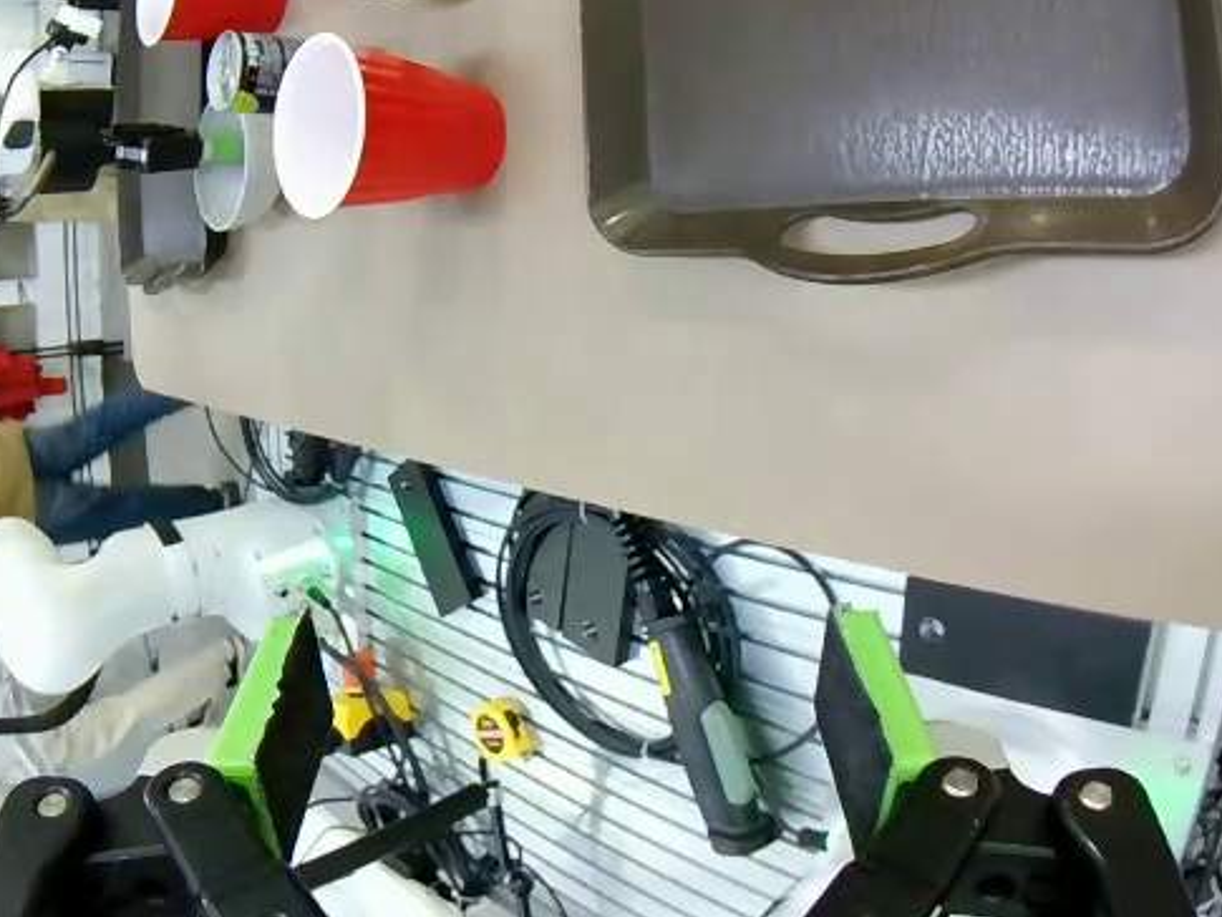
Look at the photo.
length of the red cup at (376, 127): 12.7 cm
